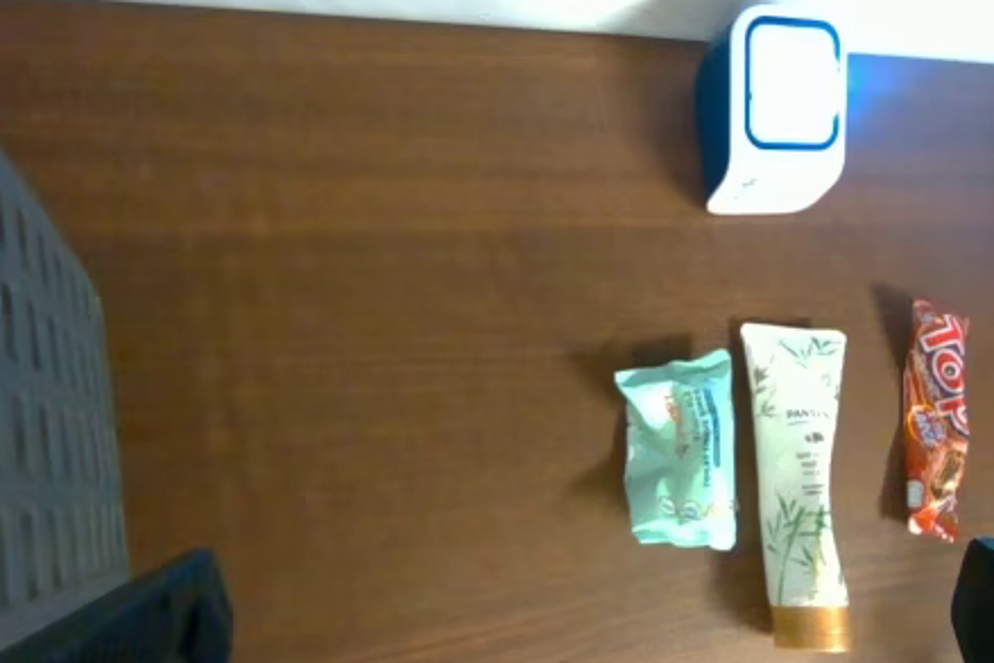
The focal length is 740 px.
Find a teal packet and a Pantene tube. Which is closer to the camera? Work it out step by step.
Teal packet: at (678, 392), depth ≈ 46.3 cm
Pantene tube: at (793, 356), depth ≈ 51.3 cm
Compare the depths: 46.3 < 51.3
Closer to the camera: teal packet
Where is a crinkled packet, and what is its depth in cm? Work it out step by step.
Location: (936, 376)
Edge pixels: (936, 311), (936, 537)
Size in pixels = 537 − 311 = 226 px
Physical size ≈ 16.4 cm
Depth = focal length × physical size ÷ size in pixels = 740 × 16.4 ÷ 226 = 53.7 cm
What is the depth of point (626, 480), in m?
0.47
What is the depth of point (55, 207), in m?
0.42
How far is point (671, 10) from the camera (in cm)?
53.2
